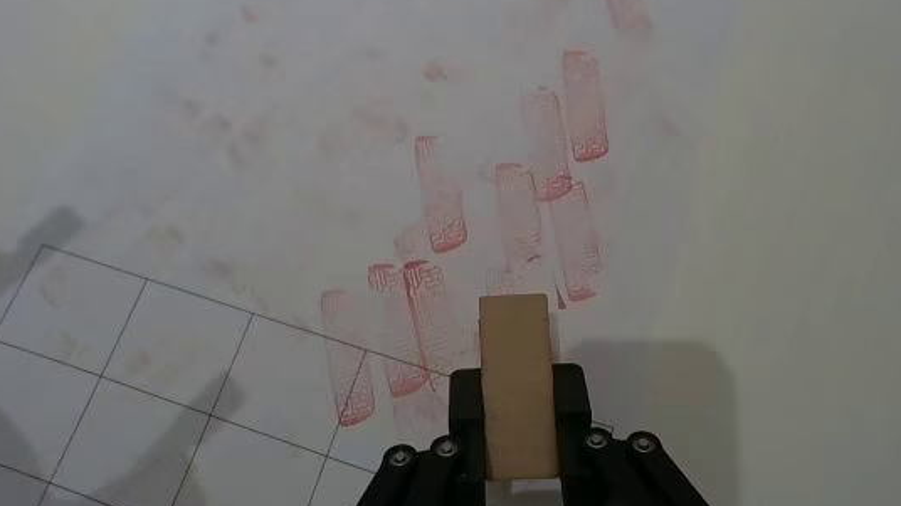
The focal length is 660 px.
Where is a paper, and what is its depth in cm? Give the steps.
Location: (412, 89)
Edges: (138, 44), (691, 166)
Size in pixels = sqrt((691 - 138)^2 + (166 - 44)^2) = 566 px
Actual size: about 20.7 cm
Distance = focal length * actual size / size in pixels = 660 * 20.7 / 566 = 24.1 cm
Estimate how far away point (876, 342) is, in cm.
19.8
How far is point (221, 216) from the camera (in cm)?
22.3
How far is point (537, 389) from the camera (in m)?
0.162
